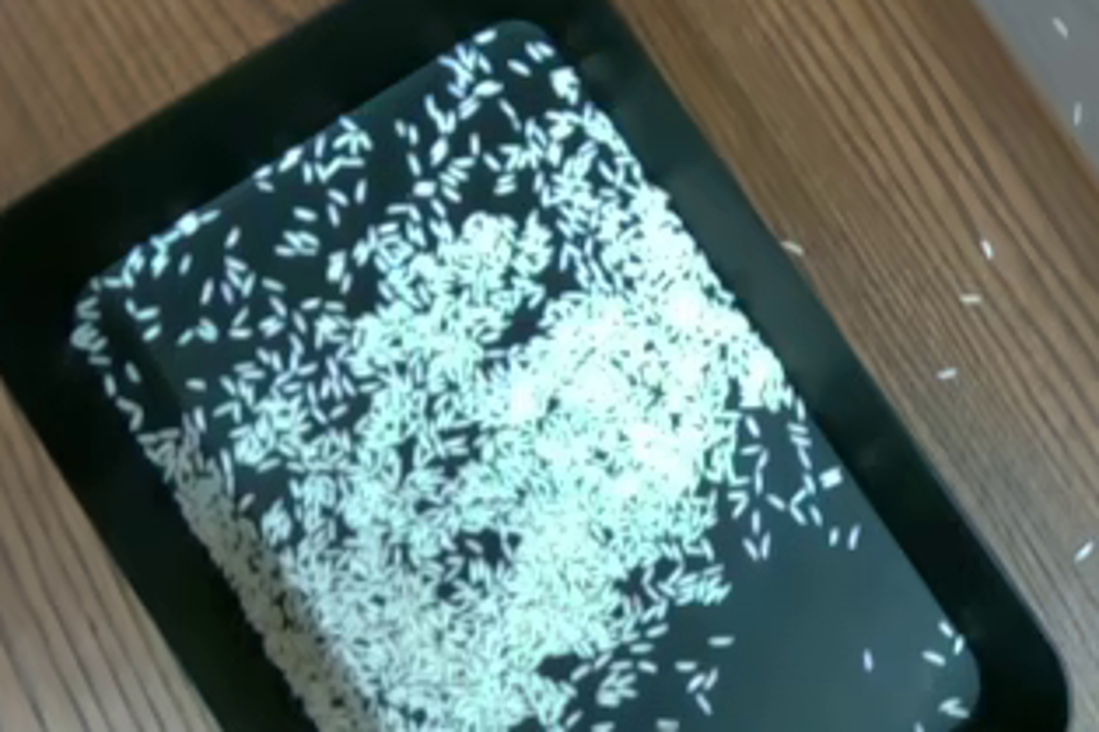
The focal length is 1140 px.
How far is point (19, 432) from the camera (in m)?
0.329
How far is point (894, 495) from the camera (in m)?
0.324
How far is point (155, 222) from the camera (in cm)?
32.8
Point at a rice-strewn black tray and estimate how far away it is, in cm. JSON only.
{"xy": [820, 712], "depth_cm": 32.3}
